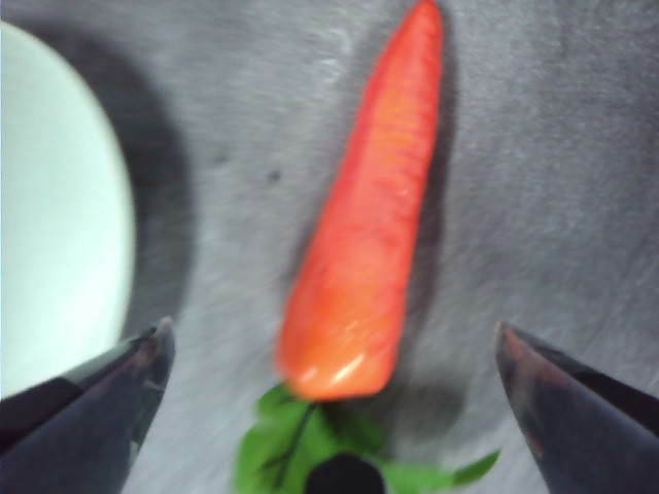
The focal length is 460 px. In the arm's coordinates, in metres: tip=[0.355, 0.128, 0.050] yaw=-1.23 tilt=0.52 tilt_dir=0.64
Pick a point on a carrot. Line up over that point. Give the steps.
Carrot: at (367, 238)
Where the gripper would land: (339, 334)
Offset right in the picture ≈ 0.008 m
Offset up in the picture ≈ 0.029 m
Picture right, in the arm's axes = (cos(yaw), sin(yaw)) = (cos(-1.23), sin(-1.23)) = (0.334, -0.942)
Picture up, in the arm's axes = (-sin(yaw), cos(yaw)) = (0.942, 0.334)
Move = offset right * picture right + offset up * picture up = 0.008 * (0.334, -0.942) + 0.029 * (0.942, 0.334) = (0.030, 0.002) m
Goal = tip + move = (0.355, 0.128) + (0.030, 0.002) = (0.385, 0.130) m
Length of the move = sqrt(0.030^2 + 0.002^2) = 0.030 m
Lined up to begin with (within 0.02 m)? 0.030 >= 0.02, so no
